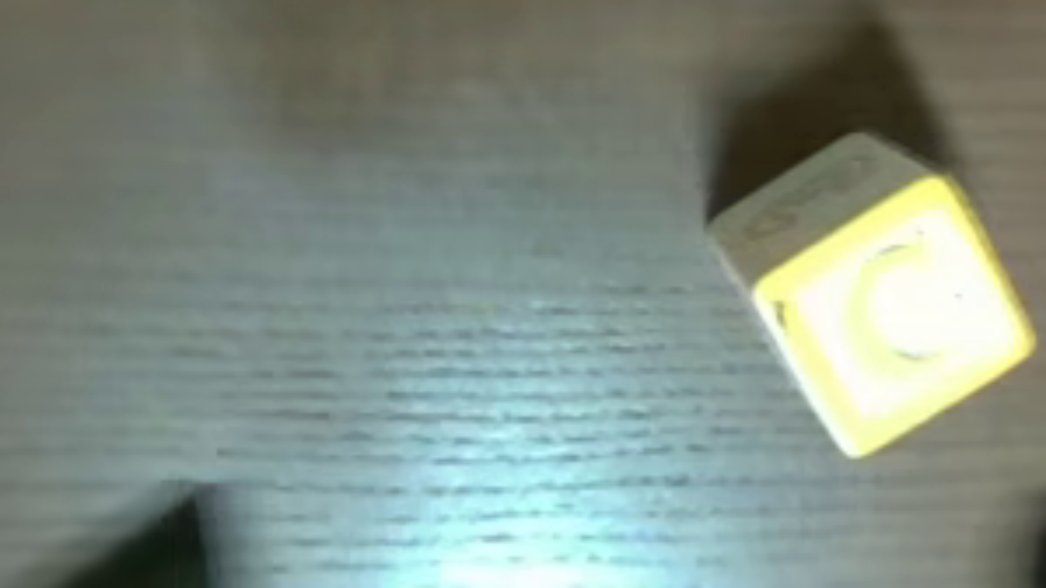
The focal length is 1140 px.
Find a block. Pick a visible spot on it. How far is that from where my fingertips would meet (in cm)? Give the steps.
Where the fingertips would meet: pixel (605, 550), depth ≈ 9.5 cm
Block: pixel (855, 246), depth ≈ 14.9 cm
Forward = object depth − fingertip depth = 14.9 − 9.5 = 5.4 cm
Right of the fingertips ≈ 3.2 cm
Down from the fingertips ≈ -2.1 cm
Total distance = √(forward² + right² + down²) = √(5.4² + 3.2² + (-2.1)²) = 6.6 cm
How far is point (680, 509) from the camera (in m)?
0.186
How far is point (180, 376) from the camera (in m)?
0.170
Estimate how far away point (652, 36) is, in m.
0.170
